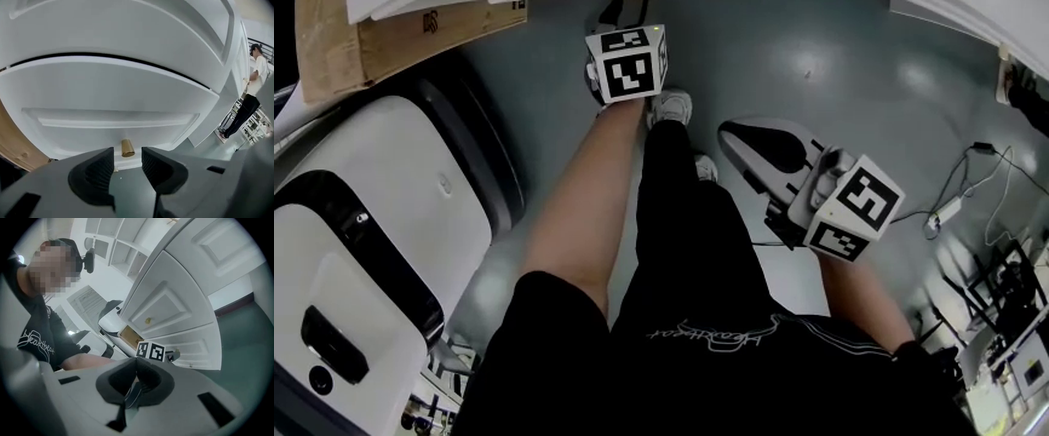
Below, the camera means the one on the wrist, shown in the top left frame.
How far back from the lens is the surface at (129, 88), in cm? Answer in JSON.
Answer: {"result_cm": 7.5}
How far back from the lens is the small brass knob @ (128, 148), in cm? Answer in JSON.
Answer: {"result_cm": 10.3}
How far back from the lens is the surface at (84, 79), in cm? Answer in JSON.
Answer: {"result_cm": 5.7}
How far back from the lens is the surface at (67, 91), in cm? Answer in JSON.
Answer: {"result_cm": 5.6}
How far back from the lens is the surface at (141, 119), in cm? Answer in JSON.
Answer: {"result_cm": 10.7}
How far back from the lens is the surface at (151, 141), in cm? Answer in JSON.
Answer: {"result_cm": 13.9}
